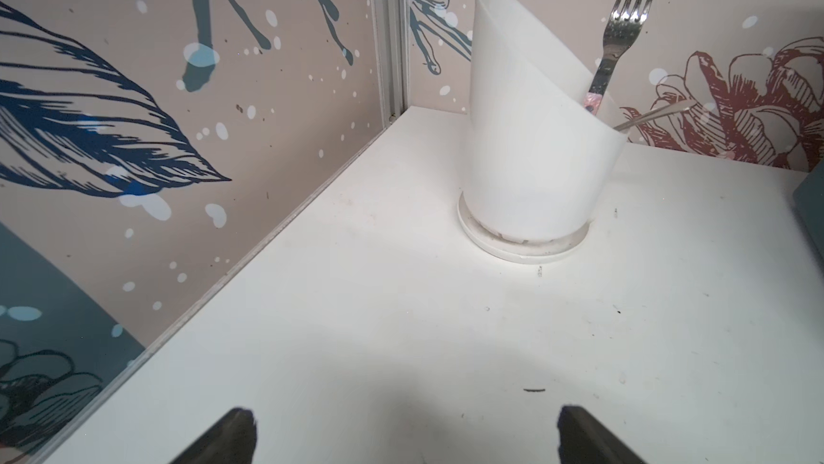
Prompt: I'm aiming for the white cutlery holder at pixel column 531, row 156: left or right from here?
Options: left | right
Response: right

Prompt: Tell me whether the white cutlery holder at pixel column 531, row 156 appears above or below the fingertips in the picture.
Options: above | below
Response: above

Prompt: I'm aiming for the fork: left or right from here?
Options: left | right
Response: right

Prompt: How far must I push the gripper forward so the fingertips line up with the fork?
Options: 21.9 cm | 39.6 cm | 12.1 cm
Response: 21.9 cm

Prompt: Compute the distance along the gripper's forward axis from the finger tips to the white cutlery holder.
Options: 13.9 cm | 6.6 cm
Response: 13.9 cm

